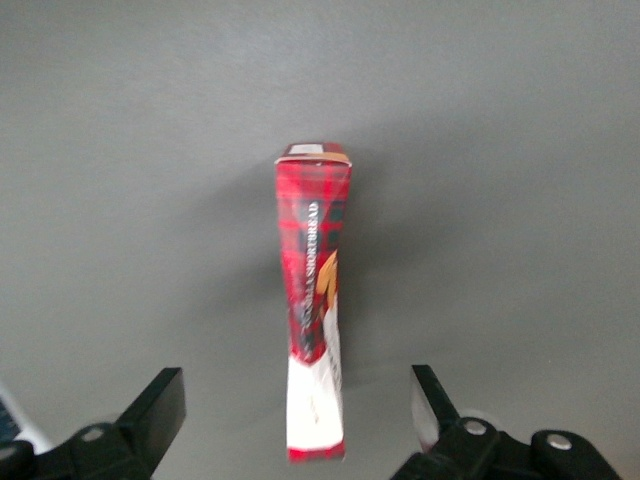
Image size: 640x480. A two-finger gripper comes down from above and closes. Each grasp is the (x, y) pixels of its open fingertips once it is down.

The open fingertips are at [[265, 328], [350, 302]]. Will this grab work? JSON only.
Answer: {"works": true}

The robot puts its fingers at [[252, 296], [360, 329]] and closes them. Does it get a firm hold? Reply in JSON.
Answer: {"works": true}

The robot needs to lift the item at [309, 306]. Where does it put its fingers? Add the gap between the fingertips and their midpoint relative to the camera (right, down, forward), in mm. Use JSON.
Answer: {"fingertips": [[272, 312], [343, 310]], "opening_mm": 47, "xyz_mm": [-10, 44, 258]}

